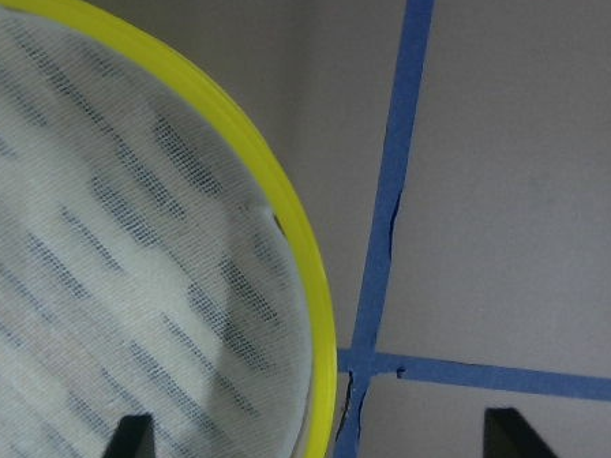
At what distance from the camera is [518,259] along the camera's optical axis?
24.8 cm

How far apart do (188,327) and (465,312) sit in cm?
10.8

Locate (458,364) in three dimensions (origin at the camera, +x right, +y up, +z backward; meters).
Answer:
(0.060, -0.053, -0.255)

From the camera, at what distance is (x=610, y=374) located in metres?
0.26

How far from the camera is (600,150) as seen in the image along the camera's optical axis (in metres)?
0.24

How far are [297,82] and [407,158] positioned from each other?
4.9 cm

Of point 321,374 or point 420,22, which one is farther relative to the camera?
point 420,22

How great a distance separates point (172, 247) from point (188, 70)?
0.215 feet

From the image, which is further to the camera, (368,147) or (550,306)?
(550,306)

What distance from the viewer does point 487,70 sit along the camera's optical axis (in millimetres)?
229

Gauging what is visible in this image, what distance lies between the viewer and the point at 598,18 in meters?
0.23

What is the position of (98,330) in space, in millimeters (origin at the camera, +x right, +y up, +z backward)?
(-69, -34, -208)

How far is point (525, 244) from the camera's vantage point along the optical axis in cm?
24.7

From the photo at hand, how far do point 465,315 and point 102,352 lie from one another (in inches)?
5.36

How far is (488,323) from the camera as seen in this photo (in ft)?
0.83

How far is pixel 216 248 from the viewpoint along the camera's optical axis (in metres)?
0.21

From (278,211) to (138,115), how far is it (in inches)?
2.28

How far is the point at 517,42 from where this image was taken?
228 mm

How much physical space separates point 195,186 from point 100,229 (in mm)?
34

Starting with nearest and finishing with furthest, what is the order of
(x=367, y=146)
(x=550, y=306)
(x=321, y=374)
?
(x=321, y=374) → (x=367, y=146) → (x=550, y=306)

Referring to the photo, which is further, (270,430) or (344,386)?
(344,386)

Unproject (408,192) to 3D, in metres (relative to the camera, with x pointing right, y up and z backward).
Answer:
(0.038, 0.014, -0.236)

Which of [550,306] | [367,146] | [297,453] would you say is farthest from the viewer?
[550,306]
